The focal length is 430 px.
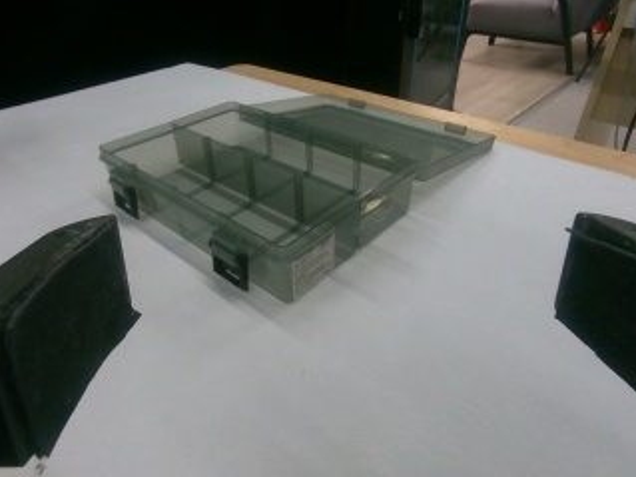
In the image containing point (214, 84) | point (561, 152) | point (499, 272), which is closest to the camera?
point (499, 272)

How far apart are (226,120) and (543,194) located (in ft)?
0.884

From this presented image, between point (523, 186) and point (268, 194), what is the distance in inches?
7.82

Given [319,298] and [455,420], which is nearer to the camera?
[455,420]

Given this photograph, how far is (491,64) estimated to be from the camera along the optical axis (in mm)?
3283

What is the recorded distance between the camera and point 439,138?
408 millimetres

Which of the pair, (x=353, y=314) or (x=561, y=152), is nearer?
(x=353, y=314)

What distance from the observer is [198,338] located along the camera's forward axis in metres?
0.223

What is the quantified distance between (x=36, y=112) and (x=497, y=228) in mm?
531

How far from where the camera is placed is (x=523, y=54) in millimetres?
3472

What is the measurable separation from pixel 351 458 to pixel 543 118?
261.4cm

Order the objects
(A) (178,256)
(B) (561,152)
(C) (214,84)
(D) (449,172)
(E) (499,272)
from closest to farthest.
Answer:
(E) (499,272) < (A) (178,256) < (D) (449,172) < (B) (561,152) < (C) (214,84)

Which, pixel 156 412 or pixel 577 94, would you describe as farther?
pixel 577 94

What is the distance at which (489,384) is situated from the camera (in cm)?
19.7

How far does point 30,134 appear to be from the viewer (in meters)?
0.452

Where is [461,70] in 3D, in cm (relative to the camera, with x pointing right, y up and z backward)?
(104.1, 121.5, -314.7)

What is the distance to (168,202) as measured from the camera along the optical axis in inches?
10.84

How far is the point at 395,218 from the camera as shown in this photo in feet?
0.982

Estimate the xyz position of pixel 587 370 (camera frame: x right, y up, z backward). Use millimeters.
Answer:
(124, -61, -201)

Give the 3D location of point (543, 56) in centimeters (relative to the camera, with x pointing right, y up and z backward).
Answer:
(177.3, 142.9, -341.7)

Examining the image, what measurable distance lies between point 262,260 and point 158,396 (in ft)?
0.267

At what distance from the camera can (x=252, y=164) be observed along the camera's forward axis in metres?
0.306

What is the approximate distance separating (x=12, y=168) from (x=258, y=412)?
349 mm
